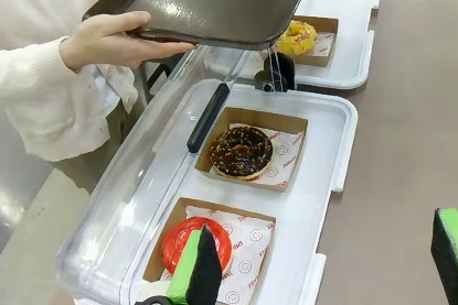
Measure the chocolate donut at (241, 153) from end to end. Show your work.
Real span ≈ 9.3 cm
Edges: (210, 153), (272, 153)
Span in pixels = 272 - 210 = 62 px
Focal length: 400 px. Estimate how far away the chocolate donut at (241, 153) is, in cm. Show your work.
Distance from the camera = focal length × real span / span in pixels = 400 × 9.3 / 62 = 60.0 cm
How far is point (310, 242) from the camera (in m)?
0.505
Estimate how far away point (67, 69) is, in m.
0.434
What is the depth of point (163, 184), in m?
0.382
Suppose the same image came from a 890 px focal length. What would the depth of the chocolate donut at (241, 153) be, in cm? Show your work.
Distance from the camera = focal length × real span / span in pixels = 890 × 9.3 / 62 = 133.5 cm
